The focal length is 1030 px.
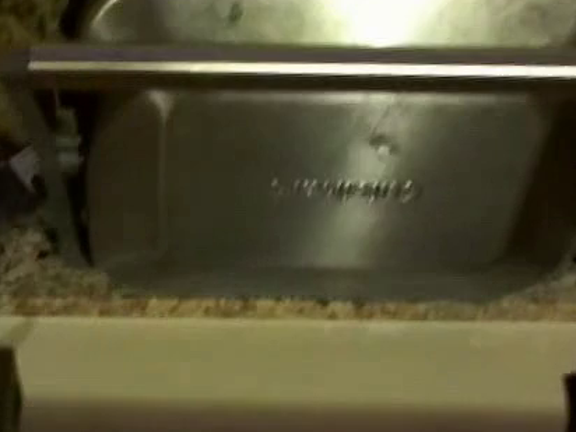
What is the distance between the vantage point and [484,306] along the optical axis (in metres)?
0.741

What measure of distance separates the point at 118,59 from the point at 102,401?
1.016 ft

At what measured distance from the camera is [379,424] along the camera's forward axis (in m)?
0.680

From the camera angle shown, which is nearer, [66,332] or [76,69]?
[76,69]

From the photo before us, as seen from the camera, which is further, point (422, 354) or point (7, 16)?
point (422, 354)

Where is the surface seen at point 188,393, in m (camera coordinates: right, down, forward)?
(-0.067, 0.120, 0.683)

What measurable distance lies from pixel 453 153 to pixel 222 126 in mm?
119

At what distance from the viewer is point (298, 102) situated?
0.515 m

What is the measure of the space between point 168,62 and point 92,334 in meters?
0.323

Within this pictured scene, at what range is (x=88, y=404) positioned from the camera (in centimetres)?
66.9

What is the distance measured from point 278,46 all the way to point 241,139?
92mm

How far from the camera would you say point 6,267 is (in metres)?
0.715

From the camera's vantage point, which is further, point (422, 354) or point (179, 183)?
point (422, 354)

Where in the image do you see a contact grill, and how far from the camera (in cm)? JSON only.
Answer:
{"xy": [354, 181], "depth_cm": 56.0}

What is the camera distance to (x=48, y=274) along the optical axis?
71.7 centimetres

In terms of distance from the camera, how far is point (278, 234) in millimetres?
587

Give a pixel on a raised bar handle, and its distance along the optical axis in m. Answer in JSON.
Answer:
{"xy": [407, 69], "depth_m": 0.447}

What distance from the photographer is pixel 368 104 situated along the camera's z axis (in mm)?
521

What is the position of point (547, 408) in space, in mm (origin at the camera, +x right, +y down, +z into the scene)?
(166, 127, 700)
